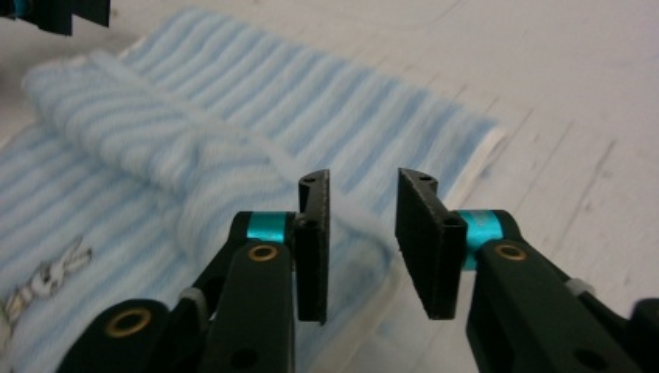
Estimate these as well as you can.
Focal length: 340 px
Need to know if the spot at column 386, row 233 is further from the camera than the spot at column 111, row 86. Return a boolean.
false

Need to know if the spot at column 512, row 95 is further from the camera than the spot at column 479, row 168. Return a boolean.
true

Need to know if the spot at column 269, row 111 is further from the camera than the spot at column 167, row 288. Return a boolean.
true

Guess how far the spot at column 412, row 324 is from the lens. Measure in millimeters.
128

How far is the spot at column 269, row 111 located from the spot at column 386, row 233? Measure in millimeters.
114

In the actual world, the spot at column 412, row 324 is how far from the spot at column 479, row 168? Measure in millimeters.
82

